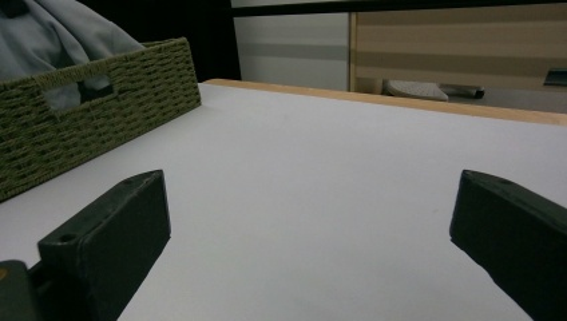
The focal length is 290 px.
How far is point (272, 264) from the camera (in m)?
0.22
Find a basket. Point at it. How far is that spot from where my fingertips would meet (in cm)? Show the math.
Where the fingertips would meet: pixel (305, 182), depth ≈ 11.2 cm
Basket: pixel (52, 139), depth ≈ 35.9 cm
Ahead = object depth - fingertip depth = 35.9 - 11.2 = 24.7 cm
Right of the fingertips ≈ -29.5 cm
Down from the fingertips ≈ -3.5 cm
Total distance = √(ahead² + right² + down²) = √(24.7² + (-29.5)² + (-3.5)²) = 38.6 cm
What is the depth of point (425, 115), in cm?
41.4
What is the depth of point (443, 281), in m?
0.20
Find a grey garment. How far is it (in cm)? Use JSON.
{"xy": [59, 36], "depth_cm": 36.9}
